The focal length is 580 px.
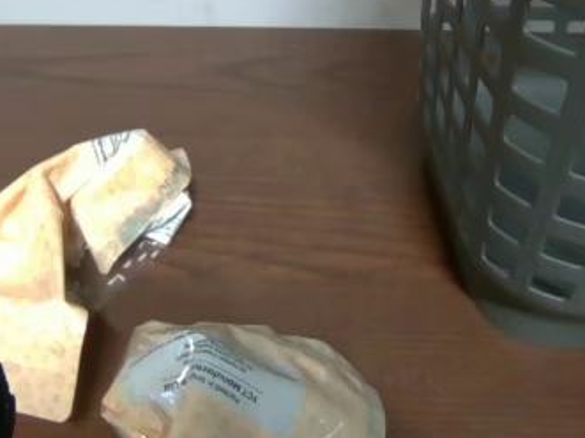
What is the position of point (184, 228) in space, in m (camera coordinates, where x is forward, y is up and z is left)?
(0.348, -0.006, 0.065)

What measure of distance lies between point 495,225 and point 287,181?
163 mm

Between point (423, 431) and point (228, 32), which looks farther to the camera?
point (228, 32)

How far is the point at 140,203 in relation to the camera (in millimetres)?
331

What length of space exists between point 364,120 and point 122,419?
1.024 ft

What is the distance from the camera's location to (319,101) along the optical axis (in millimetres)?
469

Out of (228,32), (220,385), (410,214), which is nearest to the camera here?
(220,385)

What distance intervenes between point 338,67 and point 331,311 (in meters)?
0.28

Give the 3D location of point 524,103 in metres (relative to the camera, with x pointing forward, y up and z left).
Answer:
(0.208, 0.042, -0.084)

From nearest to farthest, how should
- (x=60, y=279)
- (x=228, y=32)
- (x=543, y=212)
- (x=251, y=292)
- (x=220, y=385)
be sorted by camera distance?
(x=220, y=385)
(x=543, y=212)
(x=60, y=279)
(x=251, y=292)
(x=228, y=32)

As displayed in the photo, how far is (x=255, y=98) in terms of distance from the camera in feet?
1.55

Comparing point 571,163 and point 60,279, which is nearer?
point 571,163

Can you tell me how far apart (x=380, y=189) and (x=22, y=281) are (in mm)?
226

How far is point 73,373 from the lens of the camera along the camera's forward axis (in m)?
0.23

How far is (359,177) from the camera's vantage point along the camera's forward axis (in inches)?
15.45

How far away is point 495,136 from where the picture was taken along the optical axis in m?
0.23

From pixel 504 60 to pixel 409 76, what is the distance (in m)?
0.31

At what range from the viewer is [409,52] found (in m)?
0.55

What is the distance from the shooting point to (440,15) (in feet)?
1.00

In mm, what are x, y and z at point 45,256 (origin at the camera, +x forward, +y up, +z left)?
(262, -17, 114)

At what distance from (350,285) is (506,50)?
6.11 inches

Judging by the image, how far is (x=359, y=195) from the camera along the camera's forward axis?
1.243 feet

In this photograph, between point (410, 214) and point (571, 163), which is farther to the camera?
point (410, 214)
